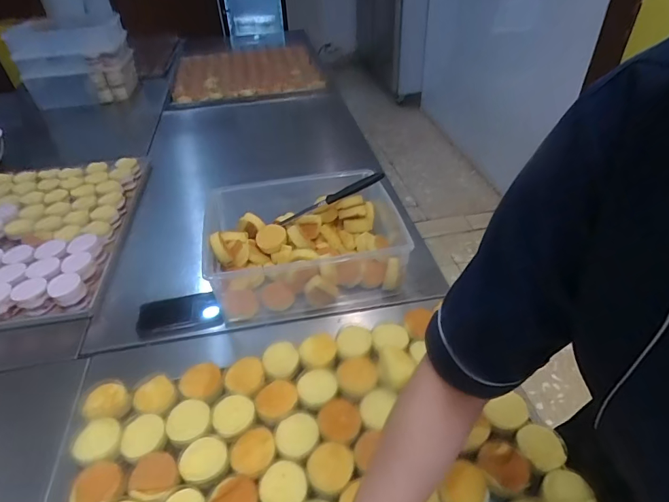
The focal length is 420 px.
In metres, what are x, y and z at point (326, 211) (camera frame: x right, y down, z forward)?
(-0.016, -0.083, 0.874)

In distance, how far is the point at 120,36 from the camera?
1.569 meters

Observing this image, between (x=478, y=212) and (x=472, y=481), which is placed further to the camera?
(x=478, y=212)

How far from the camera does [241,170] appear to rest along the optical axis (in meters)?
1.303

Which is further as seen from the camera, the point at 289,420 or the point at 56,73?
the point at 56,73

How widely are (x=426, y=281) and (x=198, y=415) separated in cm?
46.6

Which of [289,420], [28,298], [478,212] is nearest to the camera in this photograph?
[289,420]

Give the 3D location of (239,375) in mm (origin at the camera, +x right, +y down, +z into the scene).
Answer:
(-135, 178, 599)

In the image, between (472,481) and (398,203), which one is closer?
(472,481)

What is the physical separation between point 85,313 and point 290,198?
467mm

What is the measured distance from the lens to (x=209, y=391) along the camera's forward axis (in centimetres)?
58.3

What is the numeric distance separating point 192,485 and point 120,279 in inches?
22.40

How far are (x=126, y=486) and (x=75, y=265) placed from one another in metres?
0.448

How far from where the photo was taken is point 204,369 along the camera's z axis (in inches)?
23.43

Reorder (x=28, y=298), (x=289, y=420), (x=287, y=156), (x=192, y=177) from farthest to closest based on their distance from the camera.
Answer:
(x=287, y=156) > (x=192, y=177) > (x=28, y=298) > (x=289, y=420)

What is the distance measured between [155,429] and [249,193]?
1.652ft

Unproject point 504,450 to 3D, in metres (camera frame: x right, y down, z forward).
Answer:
(0.206, 0.242, 0.511)

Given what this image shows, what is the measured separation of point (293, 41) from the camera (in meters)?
2.338

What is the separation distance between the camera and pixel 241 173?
1.302 m

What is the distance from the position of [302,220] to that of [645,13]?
62.29 inches

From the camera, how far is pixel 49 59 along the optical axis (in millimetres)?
1450

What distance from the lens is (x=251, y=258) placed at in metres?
0.815

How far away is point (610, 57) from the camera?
1.607m
